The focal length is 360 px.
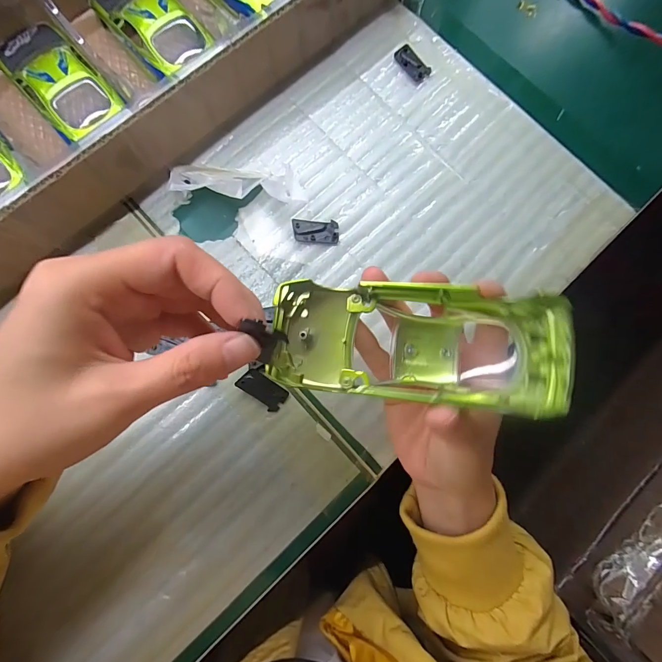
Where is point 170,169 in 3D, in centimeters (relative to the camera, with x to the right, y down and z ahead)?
(-12.1, -12.2, 26.9)

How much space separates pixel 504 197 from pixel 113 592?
382 mm

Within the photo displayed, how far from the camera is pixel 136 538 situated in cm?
22.8

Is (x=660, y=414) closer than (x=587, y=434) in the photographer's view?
Yes

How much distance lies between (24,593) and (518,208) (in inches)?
16.83

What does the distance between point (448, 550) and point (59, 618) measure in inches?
9.76

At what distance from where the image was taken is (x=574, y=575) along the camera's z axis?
425mm

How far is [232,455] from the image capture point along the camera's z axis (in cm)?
23.9

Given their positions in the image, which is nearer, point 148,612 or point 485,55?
point 148,612

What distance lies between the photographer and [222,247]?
0.267 meters

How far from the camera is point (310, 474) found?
242 mm

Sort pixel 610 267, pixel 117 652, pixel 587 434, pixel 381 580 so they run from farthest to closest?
pixel 610 267
pixel 587 434
pixel 381 580
pixel 117 652

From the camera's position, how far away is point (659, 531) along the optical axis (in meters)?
0.383

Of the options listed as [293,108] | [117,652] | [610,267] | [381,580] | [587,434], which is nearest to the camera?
[117,652]

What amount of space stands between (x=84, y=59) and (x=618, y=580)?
0.681 m

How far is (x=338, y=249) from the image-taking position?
10.38 inches

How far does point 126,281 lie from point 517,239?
0.262 m

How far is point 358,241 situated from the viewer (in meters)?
0.265

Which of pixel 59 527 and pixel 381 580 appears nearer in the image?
pixel 59 527

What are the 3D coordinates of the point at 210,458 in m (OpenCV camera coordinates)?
(-0.081, 0.086, 0.239)

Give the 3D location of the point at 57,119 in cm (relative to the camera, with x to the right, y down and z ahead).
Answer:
(-18.9, -14.6, 24.6)

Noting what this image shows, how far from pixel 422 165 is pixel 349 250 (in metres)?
0.089

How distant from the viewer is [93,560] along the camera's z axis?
0.740 feet
